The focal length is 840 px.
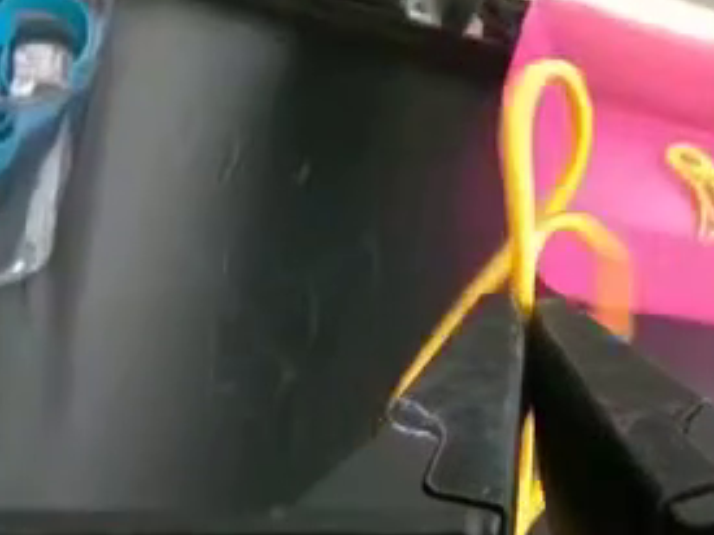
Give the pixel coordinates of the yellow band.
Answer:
(523, 242)

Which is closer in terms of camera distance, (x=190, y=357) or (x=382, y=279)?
(x=190, y=357)

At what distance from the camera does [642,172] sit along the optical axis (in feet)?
1.66

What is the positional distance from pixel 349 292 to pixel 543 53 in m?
0.20

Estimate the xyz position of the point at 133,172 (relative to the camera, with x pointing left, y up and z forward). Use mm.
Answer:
(99, 44, 391)

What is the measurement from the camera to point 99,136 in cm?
39.9

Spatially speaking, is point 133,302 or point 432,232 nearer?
point 133,302

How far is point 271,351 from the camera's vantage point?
351 millimetres

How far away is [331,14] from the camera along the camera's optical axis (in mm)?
503

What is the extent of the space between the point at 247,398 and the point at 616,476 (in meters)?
0.27

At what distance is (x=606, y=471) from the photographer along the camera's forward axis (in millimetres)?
73

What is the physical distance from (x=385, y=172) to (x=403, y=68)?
0.310 ft

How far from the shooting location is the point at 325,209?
0.41 m

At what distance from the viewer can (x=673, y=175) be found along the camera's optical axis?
0.51 metres

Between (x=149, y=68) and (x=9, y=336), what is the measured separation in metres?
0.17

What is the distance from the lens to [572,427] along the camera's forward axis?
8.3 cm

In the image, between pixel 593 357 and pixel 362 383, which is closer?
pixel 593 357

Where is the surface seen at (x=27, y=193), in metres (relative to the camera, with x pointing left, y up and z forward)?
(0.134, 0.031, 0.363)
